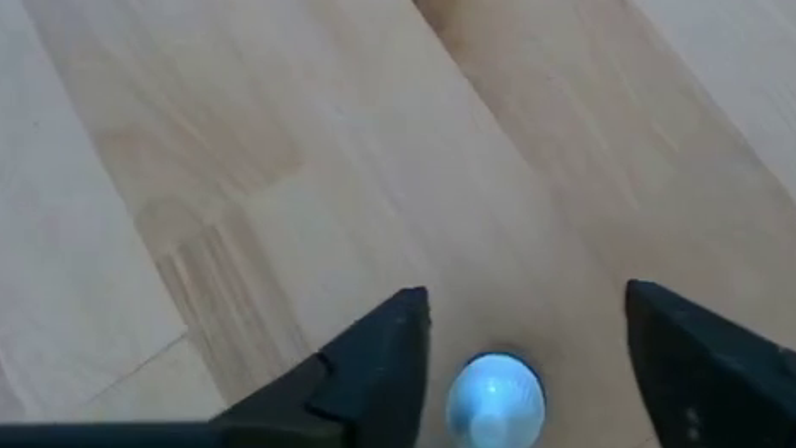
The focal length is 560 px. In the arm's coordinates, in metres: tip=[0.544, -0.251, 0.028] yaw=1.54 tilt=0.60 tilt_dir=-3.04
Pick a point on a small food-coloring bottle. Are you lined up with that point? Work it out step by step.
Small food-coloring bottle: pixel (494, 404)
Spot straight below the gripper: (524, 305)
Offset right in the image ≈ -0.004 m
Offset up in the image ≈ -0.018 m
Image right, in the arm's axes = (cos(yaw), sin(yaw)) = (cos(1.54), sin(1.54)) = (0.031, 1.000)
Image up, in the arm's axes = (-sin(yaw), cos(yaw)) = (-1.000, 0.031)
Move = offset right × image right + offset up × image up = -0.004 × (0.031, 1.000) + (-0.018) × (-1.000, 0.031) = (0.018, -0.005) m
Target = tip + move = (0.544, -0.251) + (0.018, -0.005) = (0.562, -0.256) m
Length of the move = √(0.018² + (-0.005)²) = 0.019 m
Lined up (within 0.02 m)? 0.019 < 0.02, so yes
